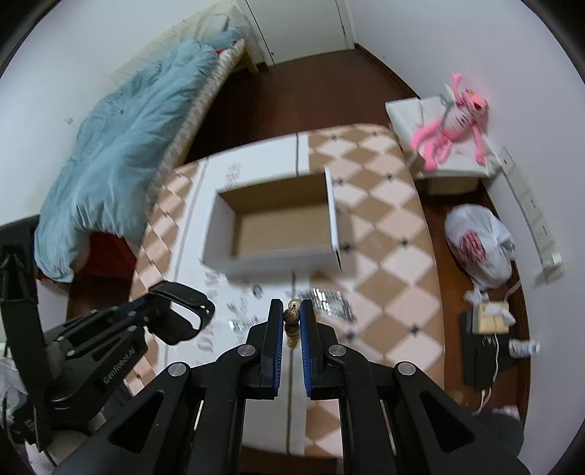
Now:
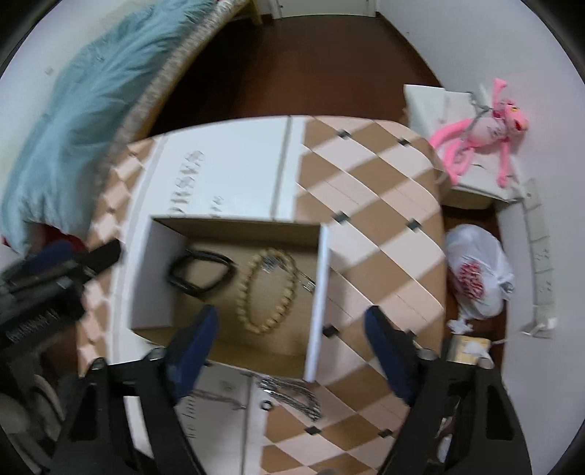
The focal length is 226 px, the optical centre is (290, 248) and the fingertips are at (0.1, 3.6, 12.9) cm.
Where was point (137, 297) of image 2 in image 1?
[207, 241]
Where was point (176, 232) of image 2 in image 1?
[231, 208]
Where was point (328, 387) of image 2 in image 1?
[354, 289]
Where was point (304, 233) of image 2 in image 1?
[316, 182]
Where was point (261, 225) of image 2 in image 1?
[289, 183]
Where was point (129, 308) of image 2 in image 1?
[202, 246]
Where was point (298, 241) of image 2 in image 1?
[314, 195]
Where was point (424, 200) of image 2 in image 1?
[394, 162]
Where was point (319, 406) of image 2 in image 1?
[351, 309]
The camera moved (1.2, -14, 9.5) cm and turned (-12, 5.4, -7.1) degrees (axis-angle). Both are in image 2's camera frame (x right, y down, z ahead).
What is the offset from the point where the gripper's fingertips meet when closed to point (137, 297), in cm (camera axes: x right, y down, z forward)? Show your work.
Same point in image 1: (207, 241)
Lens distortion: too large to triangulate
Depth ≈ 18.2 cm
Right of the camera ≈ -15.2 cm
Down from the camera ≈ 4.9 cm
From the fingertips = (right, down, depth) - fingertips = (-15.2, 4.9, 18.2) - (0.1, 3.6, 12.9) = (-15.3, 1.3, 5.3) cm
Between the fingers? no
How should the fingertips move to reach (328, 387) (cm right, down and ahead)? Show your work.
Same point in image 1: (354, 289)
Lens distortion: too large to triangulate
Depth ≈ 19.8 cm
Right of the camera ≈ 3.9 cm
Down from the camera ≈ 14.3 cm
From the fingertips = (right, down, depth) - fingertips = (3.9, 14.3, 19.8) - (0.1, 3.6, 12.9) = (3.8, 10.7, 6.9) cm
Between the fingers? no
